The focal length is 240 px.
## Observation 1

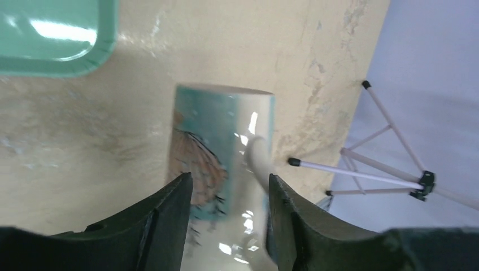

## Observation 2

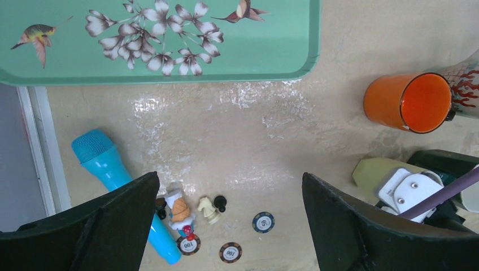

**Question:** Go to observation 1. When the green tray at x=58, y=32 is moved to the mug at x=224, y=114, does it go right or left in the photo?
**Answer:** Right.

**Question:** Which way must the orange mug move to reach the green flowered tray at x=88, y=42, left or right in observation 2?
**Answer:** Left.

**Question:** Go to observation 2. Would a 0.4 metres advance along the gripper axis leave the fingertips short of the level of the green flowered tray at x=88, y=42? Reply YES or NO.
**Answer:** NO.

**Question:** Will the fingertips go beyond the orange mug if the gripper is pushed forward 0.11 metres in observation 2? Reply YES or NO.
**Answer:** NO.

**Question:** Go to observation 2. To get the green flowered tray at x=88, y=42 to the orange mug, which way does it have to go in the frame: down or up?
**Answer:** Down.

